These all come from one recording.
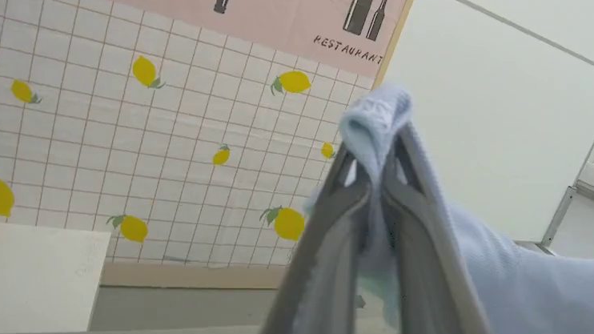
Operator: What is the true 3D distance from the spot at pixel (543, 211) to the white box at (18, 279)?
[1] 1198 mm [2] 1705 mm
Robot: [2]
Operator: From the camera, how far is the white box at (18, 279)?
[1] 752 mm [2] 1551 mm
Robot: [1]
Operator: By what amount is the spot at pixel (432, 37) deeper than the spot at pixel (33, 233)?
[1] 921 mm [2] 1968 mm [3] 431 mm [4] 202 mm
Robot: [4]
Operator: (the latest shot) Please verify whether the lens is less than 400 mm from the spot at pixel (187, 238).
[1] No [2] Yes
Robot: [1]
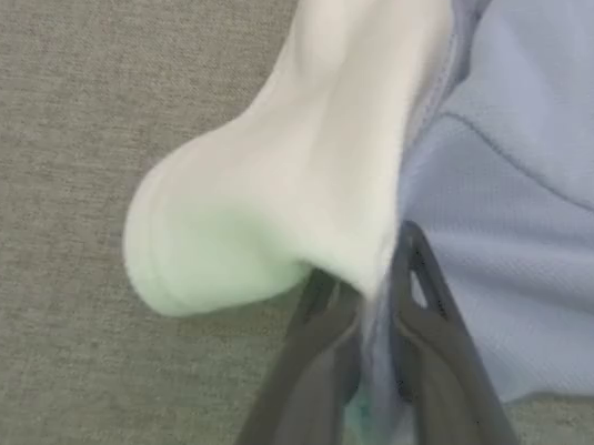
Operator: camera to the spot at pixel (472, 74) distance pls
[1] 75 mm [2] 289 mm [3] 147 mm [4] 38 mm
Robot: [3]
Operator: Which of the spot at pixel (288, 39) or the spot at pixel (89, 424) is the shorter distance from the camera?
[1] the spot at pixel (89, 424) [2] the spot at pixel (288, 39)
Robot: [1]
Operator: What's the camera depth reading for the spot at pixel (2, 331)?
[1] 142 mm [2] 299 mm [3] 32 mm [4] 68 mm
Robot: [1]
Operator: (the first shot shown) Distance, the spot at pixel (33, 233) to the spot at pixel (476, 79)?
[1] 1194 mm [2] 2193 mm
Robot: [1]
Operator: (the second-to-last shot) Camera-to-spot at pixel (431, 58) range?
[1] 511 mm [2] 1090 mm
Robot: [2]
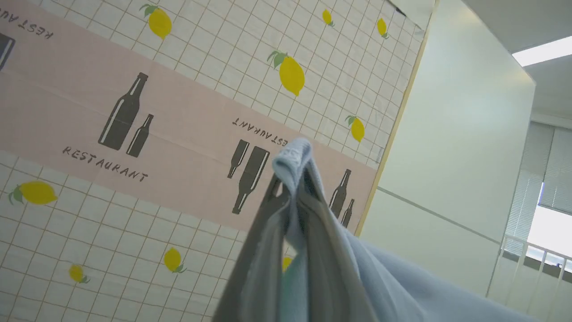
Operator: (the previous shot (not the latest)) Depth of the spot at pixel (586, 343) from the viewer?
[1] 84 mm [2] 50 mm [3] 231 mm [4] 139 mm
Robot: [4]
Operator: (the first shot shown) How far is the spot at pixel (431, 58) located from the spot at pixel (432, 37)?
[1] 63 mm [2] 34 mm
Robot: [1]
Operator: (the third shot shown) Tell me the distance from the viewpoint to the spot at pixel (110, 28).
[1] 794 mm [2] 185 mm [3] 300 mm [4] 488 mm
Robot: [4]
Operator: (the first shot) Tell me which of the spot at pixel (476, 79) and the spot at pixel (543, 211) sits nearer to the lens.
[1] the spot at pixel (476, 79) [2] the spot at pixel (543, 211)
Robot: [1]
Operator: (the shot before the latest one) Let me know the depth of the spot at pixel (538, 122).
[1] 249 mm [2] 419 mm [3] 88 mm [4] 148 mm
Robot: [4]
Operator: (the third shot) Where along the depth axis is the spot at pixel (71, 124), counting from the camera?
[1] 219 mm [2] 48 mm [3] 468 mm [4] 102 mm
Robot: [3]
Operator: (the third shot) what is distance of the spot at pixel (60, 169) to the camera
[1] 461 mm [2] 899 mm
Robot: [1]
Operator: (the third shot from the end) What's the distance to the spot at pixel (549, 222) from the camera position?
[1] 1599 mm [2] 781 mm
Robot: [1]
